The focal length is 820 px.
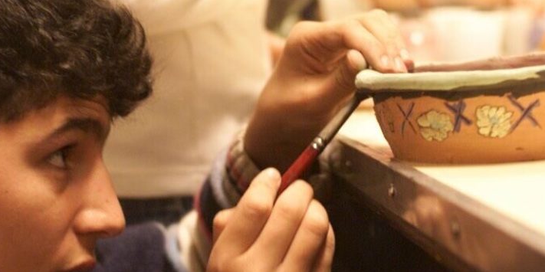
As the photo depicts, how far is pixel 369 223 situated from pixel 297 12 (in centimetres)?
159

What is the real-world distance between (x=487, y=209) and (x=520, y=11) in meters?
1.30

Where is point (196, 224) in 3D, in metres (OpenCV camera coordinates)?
(-0.10, 0.11, 1.03)

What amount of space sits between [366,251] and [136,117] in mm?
374

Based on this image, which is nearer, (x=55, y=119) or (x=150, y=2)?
(x=55, y=119)

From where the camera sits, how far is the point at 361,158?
2.30ft

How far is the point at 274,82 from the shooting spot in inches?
36.1

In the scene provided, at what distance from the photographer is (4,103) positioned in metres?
0.73

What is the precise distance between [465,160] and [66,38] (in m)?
0.39

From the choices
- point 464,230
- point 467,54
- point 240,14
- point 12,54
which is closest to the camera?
point 464,230

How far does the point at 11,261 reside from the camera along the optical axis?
2.44 feet

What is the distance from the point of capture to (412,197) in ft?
1.86

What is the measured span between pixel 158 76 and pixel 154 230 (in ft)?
0.64

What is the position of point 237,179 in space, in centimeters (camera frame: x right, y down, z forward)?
(-4, 5, 95)

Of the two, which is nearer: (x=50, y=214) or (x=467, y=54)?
(x=50, y=214)

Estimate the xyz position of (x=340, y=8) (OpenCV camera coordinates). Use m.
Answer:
(0.26, -0.49, 3.13)

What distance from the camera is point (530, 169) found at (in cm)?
59

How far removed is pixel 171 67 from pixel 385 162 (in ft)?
1.55

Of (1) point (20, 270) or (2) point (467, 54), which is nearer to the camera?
(1) point (20, 270)

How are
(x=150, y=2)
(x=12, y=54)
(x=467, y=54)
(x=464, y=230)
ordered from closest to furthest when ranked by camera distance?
(x=464, y=230) < (x=12, y=54) < (x=150, y=2) < (x=467, y=54)

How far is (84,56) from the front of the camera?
2.56ft

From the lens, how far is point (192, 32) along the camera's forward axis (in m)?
1.05

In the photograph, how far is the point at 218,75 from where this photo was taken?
108 cm
